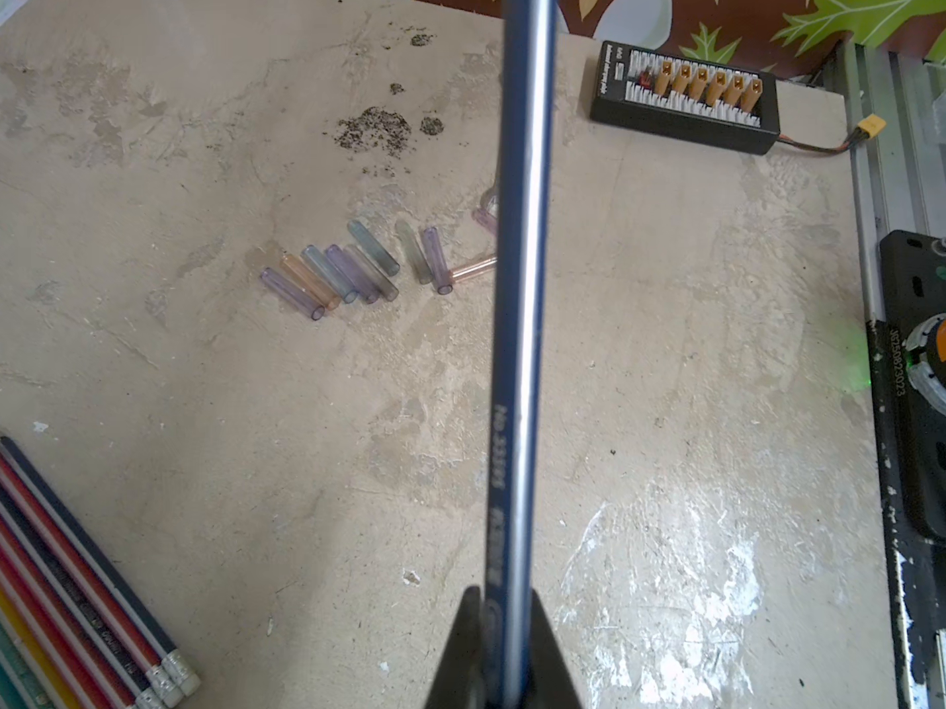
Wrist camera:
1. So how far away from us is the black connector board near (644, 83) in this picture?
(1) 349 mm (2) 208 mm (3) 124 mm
(1) 349 mm
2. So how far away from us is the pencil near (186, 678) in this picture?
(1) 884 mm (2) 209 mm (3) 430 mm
(2) 209 mm
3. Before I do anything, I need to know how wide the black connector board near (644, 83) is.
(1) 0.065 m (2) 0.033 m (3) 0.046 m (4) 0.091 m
(1) 0.065 m
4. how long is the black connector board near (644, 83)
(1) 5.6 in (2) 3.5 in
(1) 5.6 in
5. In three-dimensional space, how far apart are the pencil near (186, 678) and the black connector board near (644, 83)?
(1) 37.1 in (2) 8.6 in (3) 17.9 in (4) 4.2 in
(3) 17.9 in
